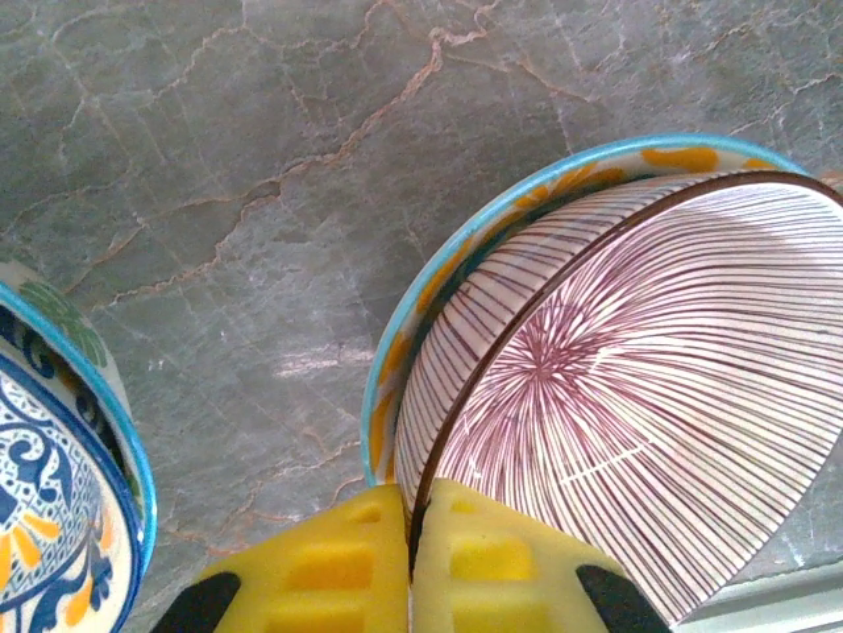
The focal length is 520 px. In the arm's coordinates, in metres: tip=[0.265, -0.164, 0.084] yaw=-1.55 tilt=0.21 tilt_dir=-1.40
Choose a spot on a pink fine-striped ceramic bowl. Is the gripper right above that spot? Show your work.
Pink fine-striped ceramic bowl: at (627, 376)
Spot straight below the gripper: (374, 335)
Error right in the picture ≈ 0.065 m
Error up in the picture ≈ -0.004 m
Picture right, in the arm's axes = (cos(yaw), sin(yaw)) = (cos(-1.55), sin(-1.55)) = (0.021, -1.000)
Picture up, in the arm's axes = (-sin(yaw), cos(yaw)) = (1.000, 0.021)
Move = error right * picture right + error up * picture up = 0.065 * (0.021, -1.000) + (-0.004) * (1.000, 0.021) = (-0.003, -0.065) m
Goal = tip + move = (0.265, -0.164) + (-0.003, -0.065) = (0.262, -0.229) m
Length of the move = sqrt((-0.003)^2 + (-0.065)^2) = 0.065 m
Lined up (within 0.02 m)? 0.065 >= 0.02, so no
